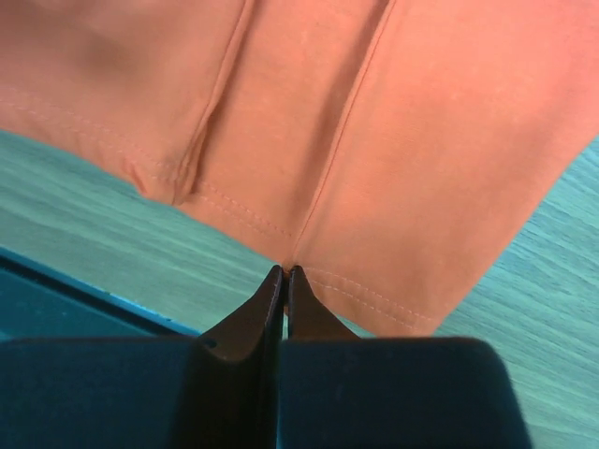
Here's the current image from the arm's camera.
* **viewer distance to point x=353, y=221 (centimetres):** 15.9
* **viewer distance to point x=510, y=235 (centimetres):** 15.5
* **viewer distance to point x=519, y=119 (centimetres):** 13.7
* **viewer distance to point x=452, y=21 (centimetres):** 12.6
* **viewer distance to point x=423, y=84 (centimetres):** 13.6
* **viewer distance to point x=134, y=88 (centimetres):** 14.1
